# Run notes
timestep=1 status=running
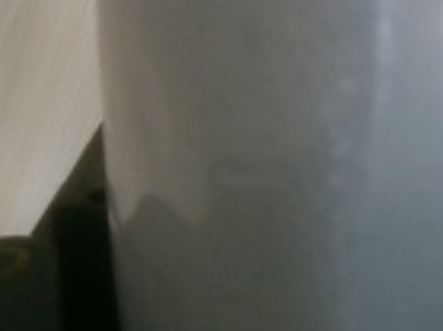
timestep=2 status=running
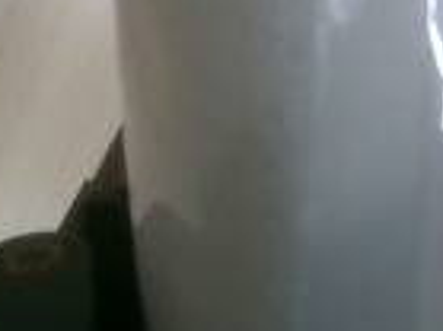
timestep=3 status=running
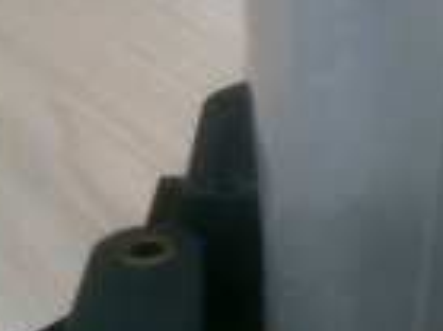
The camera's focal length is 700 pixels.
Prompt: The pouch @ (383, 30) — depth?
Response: Close to 5.9 cm.

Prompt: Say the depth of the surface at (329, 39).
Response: It's 6.1 cm away.

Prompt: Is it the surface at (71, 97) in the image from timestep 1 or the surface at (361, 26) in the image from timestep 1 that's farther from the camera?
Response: That's the surface at (71, 97) in the image from timestep 1.

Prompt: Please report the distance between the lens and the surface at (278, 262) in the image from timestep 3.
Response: Depth: 7.2 cm.

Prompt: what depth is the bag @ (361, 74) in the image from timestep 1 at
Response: Approximately 5.6 cm.

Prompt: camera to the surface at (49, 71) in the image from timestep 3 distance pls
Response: Roughly 28.0 cm.

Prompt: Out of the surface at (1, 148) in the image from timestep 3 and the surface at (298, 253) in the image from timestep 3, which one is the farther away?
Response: The surface at (1, 148) in the image from timestep 3 is the more distant one.

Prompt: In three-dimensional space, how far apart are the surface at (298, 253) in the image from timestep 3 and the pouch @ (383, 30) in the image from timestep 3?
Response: That's roughly 2.4 cm.

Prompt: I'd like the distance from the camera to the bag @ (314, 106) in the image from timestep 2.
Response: 5.9 cm, roughly.

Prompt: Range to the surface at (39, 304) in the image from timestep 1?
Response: Maybe 6.8 cm.

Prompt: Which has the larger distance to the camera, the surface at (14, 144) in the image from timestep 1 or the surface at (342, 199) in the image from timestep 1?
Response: the surface at (14, 144) in the image from timestep 1

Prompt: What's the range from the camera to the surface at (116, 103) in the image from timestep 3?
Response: It's roughly 26.9 cm from the lens.

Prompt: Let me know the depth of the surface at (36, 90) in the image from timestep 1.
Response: That's 31.8 cm.

